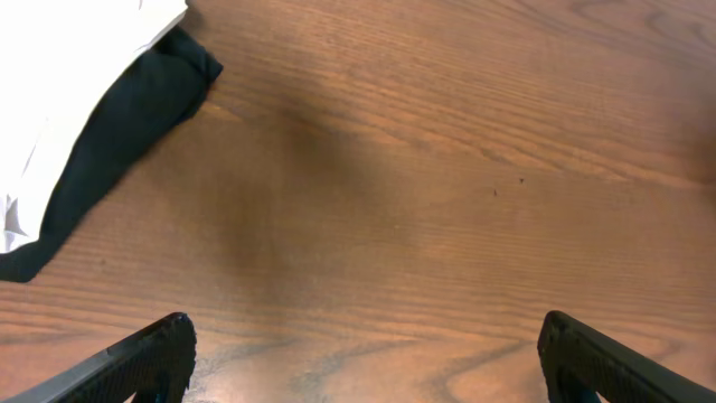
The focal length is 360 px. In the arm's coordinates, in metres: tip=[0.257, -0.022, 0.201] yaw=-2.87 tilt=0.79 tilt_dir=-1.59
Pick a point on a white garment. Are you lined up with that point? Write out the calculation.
White garment: pixel (73, 40)
Going straight down, the gripper lands at: (285, 318)
Gap right in the picture ≈ -0.150 m
Gap up in the picture ≈ 0.166 m
Picture right, in the arm's axes = (cos(yaw), sin(yaw)) = (cos(-2.87), sin(-2.87)) = (-0.963, -0.268)
Picture up, in the arm's axes = (-sin(yaw), cos(yaw)) = (0.268, -0.963)
Move = gap right × picture right + gap up × picture up = -0.150 × (-0.963, -0.268) + 0.166 × (0.268, -0.963) = (0.189, -0.120) m
Target = tip + move = (0.257, -0.022) + (0.189, -0.120) = (0.446, -0.142) m
Length of the move = √(0.189² + (-0.120)²) = 0.224 m
Lined up (within 0.02 m)? 0.224 ≥ 0.02, so no
